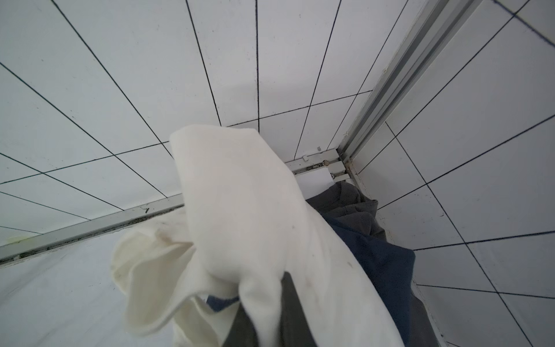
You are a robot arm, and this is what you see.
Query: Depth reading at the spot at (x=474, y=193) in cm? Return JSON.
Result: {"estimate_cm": 22.7}
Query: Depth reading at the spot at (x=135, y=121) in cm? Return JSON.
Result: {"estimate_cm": 21.0}
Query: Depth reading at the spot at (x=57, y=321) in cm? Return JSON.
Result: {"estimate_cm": 28.1}
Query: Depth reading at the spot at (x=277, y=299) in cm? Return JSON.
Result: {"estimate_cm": 7.3}
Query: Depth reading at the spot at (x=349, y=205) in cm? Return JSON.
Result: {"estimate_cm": 34.0}
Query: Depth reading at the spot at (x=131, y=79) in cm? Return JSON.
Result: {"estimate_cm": 17.0}
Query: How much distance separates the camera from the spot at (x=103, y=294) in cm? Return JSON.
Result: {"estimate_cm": 29.7}
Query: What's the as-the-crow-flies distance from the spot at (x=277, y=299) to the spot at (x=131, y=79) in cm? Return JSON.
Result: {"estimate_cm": 19.8}
